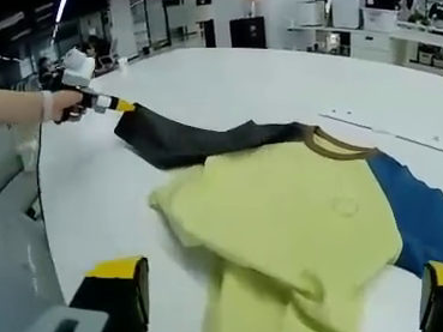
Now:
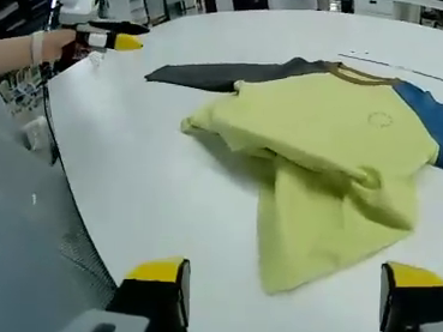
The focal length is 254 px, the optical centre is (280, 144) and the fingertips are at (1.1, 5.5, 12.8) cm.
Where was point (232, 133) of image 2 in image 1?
[185, 233]
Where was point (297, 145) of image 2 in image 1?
[244, 252]
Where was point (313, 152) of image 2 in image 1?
[259, 262]
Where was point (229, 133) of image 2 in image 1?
[183, 233]
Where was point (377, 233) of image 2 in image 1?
out of view
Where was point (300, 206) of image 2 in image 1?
[243, 309]
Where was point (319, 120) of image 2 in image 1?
[281, 207]
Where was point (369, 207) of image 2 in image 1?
[309, 318]
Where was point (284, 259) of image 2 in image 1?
out of view
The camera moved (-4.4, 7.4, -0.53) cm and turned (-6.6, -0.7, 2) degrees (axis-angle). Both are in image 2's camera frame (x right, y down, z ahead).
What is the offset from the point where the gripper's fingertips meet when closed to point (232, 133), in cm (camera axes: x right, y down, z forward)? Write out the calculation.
Match in image 1: (185, 233)
Lens distortion: too large to triangulate
Depth by eye ≈ 24.5 cm
Right of the camera = (x − centre x) × depth ÷ focal length = (232 − 280) × 24.5 ÷ 254 = -4.6 cm
Down from the camera = (y − centre y) × depth ÷ focal length = (133 − 144) × 24.5 ÷ 254 = -1.1 cm
From the fingertips = (right, down, depth) − fingertips = (-4.6, -1.1, 24.5) − (1.1, 5.5, 12.8) = (-5.7, -6.6, 11.7) cm
Between the fingers? no
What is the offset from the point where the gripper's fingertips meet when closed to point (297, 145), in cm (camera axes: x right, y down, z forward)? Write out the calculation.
Match in image 1: (244, 252)
Lens distortion: too large to triangulate
Depth by eye ≈ 23.0 cm
Right of the camera = (x − centre x) × depth ÷ focal length = (297 − 280) × 23.0 ÷ 254 = 1.5 cm
Down from the camera = (y − centre y) × depth ÷ focal length = (145 − 144) × 23.0 ÷ 254 = 0.1 cm
From the fingertips = (right, down, depth) − fingertips = (1.5, 0.1, 23.0) − (1.1, 5.5, 12.8) = (0.4, -5.4, 10.2) cm
Between the fingers? no
